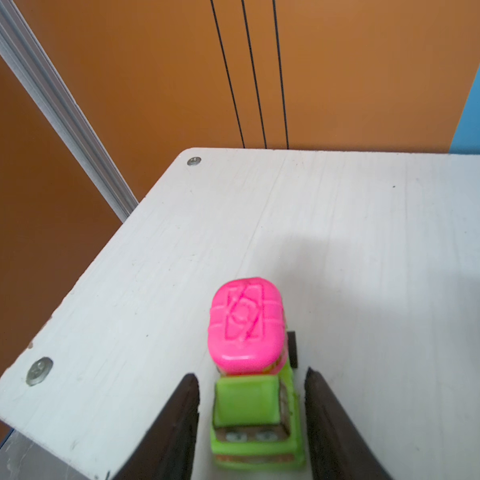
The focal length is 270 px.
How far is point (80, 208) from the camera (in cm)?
56.4
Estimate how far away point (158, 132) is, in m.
0.47
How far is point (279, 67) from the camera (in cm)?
33.1
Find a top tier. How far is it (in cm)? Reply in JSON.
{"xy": [247, 329], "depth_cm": 7.9}
